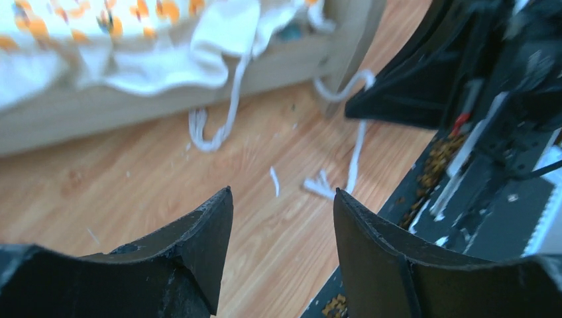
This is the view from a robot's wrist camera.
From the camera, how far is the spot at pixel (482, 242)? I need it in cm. 31.6 cm
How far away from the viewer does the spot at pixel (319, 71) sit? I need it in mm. 273 mm
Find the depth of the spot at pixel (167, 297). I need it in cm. 6.4 cm
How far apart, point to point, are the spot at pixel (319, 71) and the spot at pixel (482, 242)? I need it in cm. 26.0 cm
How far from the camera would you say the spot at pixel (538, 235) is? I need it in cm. 32.5 cm
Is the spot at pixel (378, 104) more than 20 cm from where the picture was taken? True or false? True
